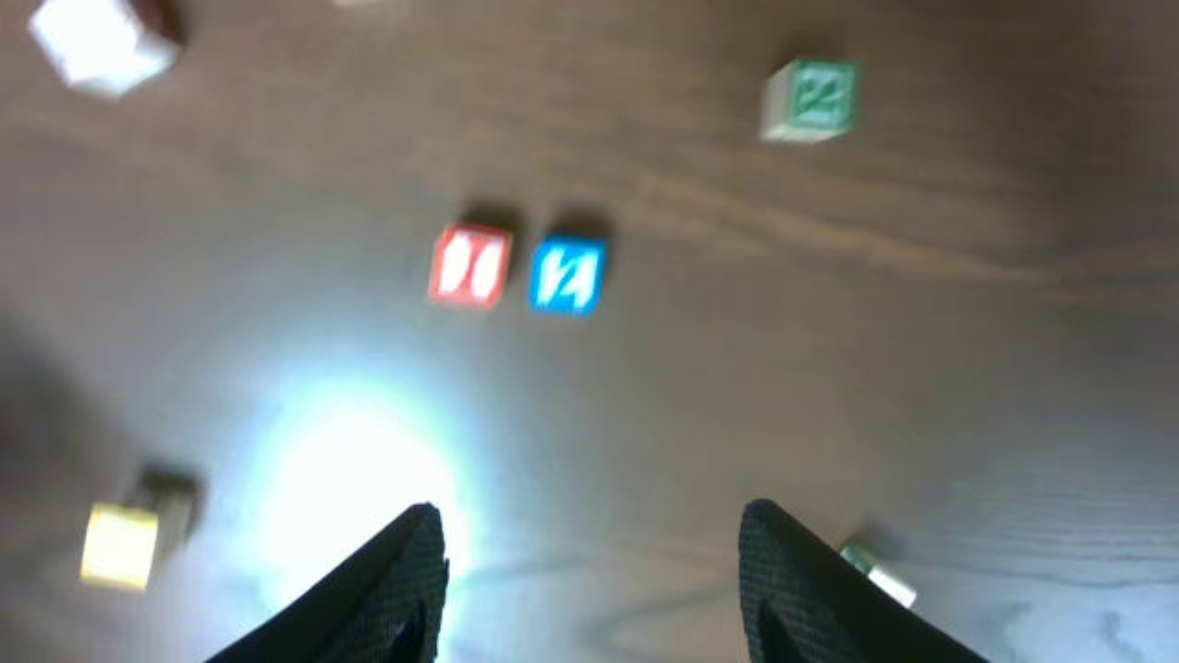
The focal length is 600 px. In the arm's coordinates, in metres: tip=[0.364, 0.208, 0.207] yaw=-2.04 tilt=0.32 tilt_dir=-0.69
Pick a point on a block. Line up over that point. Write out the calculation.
Block: pixel (807, 102)
Going straight down, the gripper lands at: (555, 349)
Gap right in the image ~ 0.114 m
Gap up in the image ~ 0.118 m
Image right, in the arm's axes = (cos(yaw), sin(yaw)) = (cos(-2.04), sin(-2.04)) = (-0.452, -0.892)
Image up, in the arm's axes = (-sin(yaw), cos(yaw)) = (0.892, -0.452)
Move = gap right * image right + gap up * image up = 0.114 * (-0.452, -0.892) + 0.118 * (0.892, -0.452) = (0.054, -0.155) m
New position = tip + move = (0.364, 0.208) + (0.054, -0.155) = (0.418, 0.053) m
Length of the move = sqrt(0.054**2 + (-0.155)**2) = 0.164 m
Lined up before the move (within 0.02 m)? 0.164 >= 0.02, so no
